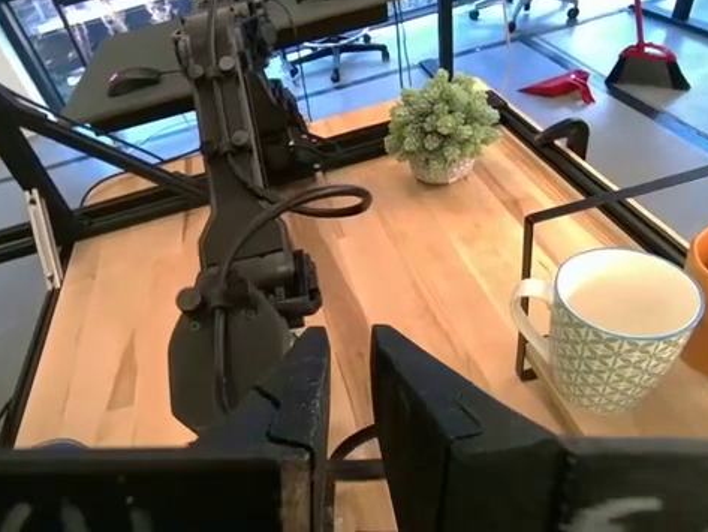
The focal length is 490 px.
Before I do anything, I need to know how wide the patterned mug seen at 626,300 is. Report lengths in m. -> about 0.110 m
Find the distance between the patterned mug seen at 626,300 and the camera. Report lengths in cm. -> about 34.1 cm
